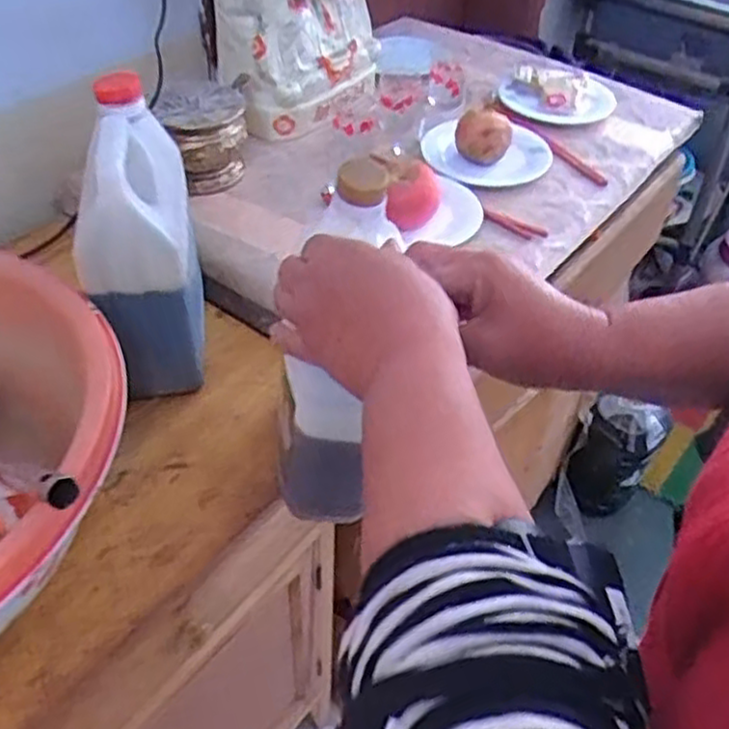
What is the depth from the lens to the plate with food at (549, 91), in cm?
98.9
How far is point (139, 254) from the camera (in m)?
0.59
